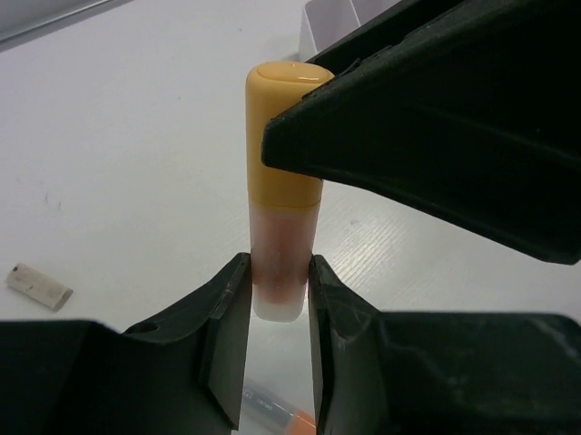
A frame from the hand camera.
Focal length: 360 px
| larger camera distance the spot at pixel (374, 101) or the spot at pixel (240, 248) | The spot at pixel (240, 248). |
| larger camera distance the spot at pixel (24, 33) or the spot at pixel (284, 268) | The spot at pixel (24, 33). |
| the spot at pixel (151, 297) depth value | 32.4 cm. |
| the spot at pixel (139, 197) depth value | 36.6 cm. |
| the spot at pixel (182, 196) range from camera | 37.0 cm. |
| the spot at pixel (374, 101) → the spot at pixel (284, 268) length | 7.5 cm. |
